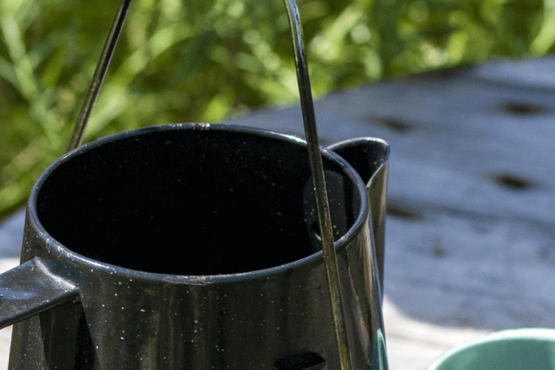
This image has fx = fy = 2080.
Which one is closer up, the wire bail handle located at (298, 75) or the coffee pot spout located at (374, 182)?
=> The wire bail handle.
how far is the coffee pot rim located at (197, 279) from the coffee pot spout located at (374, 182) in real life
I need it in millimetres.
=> Looks like 114 mm.
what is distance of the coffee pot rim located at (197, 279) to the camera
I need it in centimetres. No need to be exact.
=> Its depth is about 66 cm.
